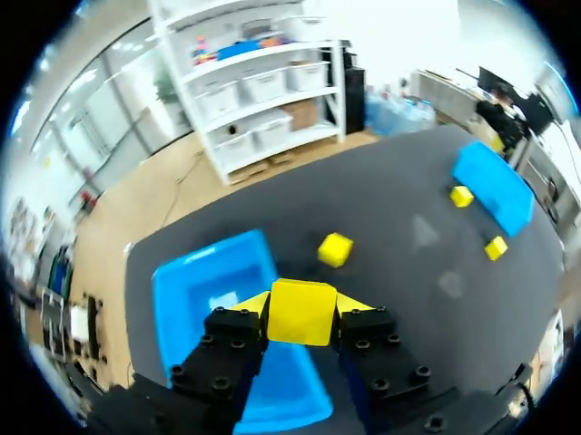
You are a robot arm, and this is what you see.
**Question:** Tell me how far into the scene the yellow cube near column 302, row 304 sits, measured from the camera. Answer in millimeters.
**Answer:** ~89 mm

